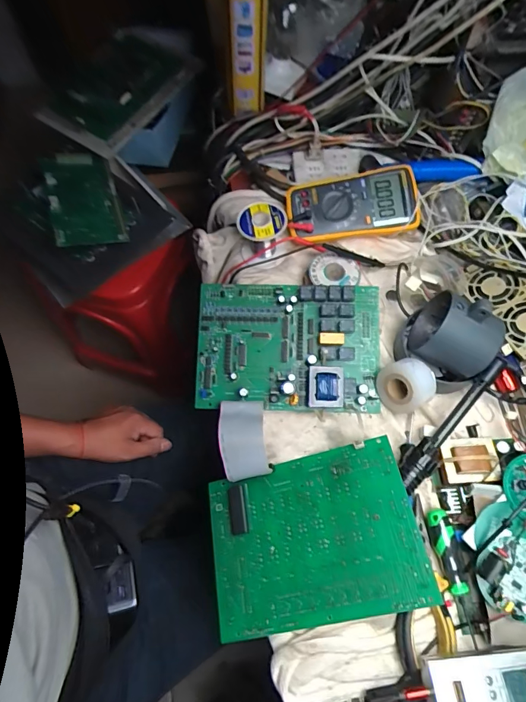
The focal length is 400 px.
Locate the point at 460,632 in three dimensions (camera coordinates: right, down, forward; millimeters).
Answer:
(197, 282, 405)

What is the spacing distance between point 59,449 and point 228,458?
0.796ft

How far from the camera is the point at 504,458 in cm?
44.2

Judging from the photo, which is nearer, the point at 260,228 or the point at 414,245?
the point at 260,228

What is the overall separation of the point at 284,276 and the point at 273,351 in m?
0.118

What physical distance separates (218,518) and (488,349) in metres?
0.356

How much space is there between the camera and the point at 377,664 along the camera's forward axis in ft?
1.302

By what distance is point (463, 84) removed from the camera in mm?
597

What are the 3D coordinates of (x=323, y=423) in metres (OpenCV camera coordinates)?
(0.072, 0.086, 0.485)

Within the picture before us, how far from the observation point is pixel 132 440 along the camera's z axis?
22.52 inches

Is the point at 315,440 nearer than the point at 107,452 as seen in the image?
Yes

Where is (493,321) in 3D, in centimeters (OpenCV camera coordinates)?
(24.8, -3.2, 43.6)

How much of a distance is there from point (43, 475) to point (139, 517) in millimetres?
145

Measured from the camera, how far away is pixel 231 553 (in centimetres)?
44.1

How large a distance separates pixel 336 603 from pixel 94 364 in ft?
3.020

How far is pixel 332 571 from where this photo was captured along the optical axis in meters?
0.399

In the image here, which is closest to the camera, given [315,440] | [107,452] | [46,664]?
[46,664]

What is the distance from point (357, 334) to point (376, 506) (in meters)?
0.202

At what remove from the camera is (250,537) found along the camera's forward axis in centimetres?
44.2

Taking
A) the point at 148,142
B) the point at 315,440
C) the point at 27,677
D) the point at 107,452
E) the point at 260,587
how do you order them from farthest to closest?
the point at 148,142 → the point at 107,452 → the point at 315,440 → the point at 260,587 → the point at 27,677

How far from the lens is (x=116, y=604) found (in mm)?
416

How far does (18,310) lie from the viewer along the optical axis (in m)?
1.201

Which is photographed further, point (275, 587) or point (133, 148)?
point (133, 148)
